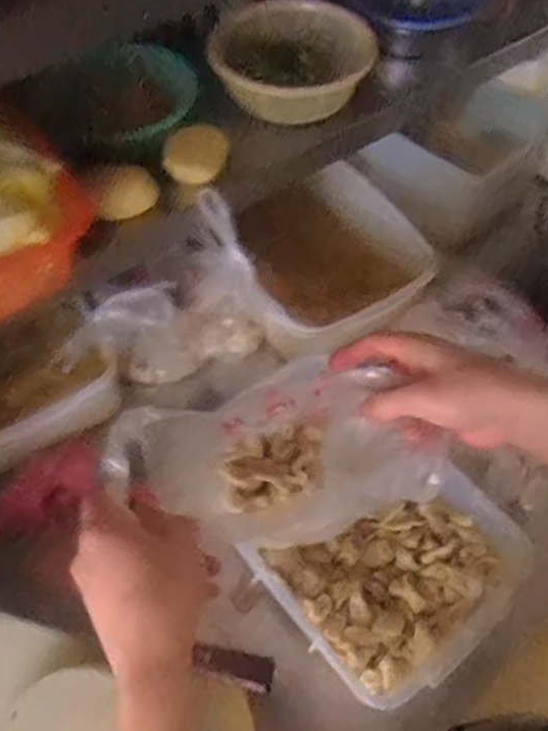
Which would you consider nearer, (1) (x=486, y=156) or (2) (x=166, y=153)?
(2) (x=166, y=153)

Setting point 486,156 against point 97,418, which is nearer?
point 97,418

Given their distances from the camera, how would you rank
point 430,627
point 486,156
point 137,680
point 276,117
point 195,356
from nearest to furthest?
point 137,680, point 430,627, point 276,117, point 195,356, point 486,156

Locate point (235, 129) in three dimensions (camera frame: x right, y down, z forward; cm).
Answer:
(-5.3, -32.3, 86.3)

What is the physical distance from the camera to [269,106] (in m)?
0.675

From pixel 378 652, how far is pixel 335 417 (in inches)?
9.98

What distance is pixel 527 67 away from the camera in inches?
34.68

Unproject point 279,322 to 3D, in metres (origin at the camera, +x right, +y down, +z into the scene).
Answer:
(0.006, -0.051, 0.749)

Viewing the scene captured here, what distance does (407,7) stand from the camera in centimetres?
78.6

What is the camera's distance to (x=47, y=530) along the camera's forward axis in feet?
2.359

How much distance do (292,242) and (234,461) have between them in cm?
51.7

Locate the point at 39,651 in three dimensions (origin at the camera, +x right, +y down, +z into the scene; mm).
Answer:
(-222, 271, 596)

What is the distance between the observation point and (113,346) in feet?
2.379

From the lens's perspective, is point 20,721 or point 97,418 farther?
point 97,418

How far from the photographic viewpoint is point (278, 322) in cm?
75.1

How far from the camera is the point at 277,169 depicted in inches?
35.10

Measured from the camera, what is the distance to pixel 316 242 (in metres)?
0.943

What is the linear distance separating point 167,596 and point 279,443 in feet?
0.654

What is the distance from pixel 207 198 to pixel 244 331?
8.03 inches

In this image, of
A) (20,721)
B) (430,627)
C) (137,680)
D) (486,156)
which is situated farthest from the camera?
(486,156)

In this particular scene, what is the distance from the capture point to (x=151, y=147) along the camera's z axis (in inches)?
25.07

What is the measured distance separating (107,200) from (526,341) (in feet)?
1.621

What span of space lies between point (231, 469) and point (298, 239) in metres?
0.519
